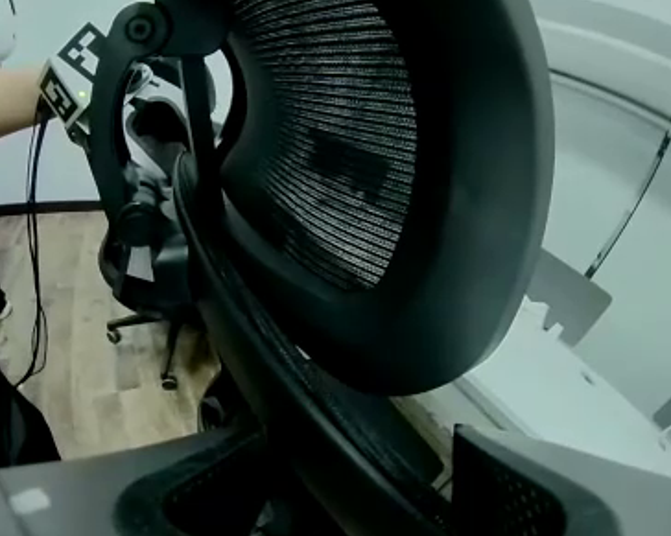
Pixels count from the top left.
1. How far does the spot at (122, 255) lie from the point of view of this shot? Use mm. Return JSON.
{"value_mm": 863}
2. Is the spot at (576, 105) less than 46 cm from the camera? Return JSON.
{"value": false}
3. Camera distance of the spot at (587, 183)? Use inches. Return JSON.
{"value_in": 36.5}
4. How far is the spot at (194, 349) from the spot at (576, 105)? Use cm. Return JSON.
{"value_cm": 212.8}
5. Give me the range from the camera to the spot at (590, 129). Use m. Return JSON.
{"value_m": 0.886}
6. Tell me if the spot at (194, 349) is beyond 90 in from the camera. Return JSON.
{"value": false}
